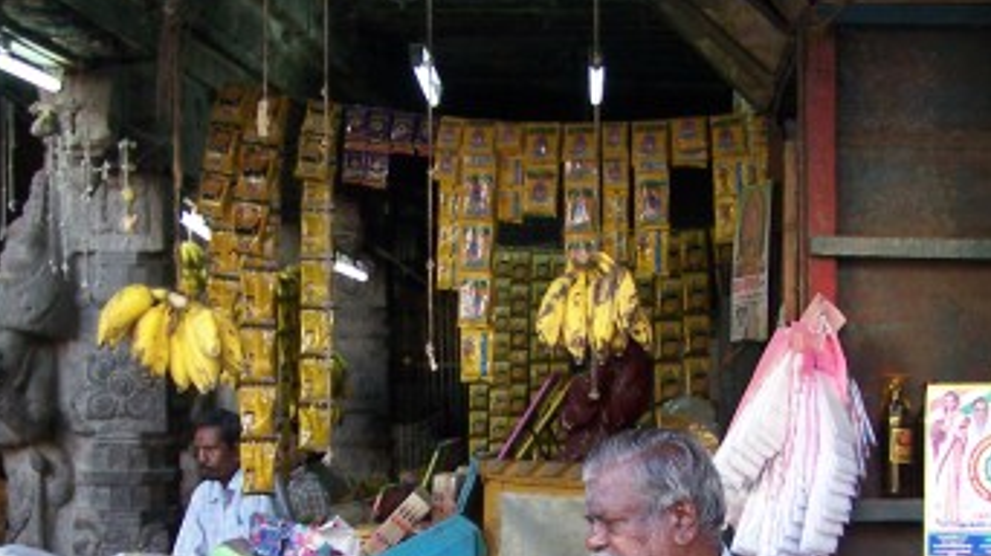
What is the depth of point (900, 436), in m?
3.929
